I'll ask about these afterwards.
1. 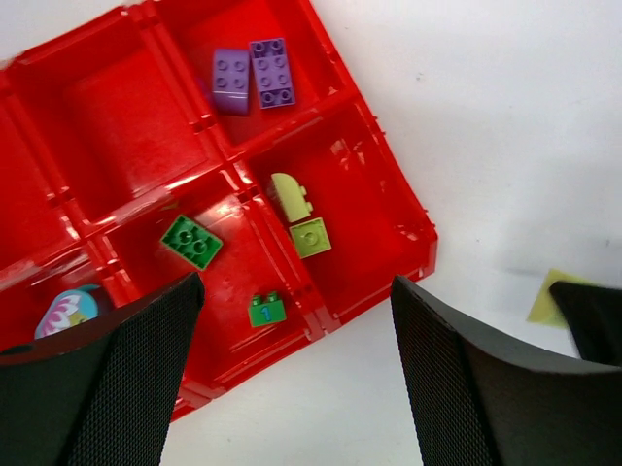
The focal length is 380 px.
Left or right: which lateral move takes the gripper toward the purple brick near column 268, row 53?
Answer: left
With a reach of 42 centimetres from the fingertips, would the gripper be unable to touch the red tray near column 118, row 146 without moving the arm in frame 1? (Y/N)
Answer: N
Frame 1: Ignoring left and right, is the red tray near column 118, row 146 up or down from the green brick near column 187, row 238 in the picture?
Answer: up
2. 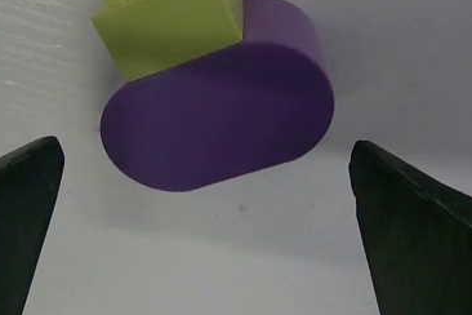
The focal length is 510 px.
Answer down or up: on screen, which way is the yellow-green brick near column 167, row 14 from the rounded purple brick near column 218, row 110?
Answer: up
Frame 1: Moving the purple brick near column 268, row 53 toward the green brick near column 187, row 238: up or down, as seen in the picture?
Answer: down
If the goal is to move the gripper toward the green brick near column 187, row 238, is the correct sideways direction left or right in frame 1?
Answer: left
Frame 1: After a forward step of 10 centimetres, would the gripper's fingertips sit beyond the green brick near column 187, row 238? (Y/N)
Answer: N
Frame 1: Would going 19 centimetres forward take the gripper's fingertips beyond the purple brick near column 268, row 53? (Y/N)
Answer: N
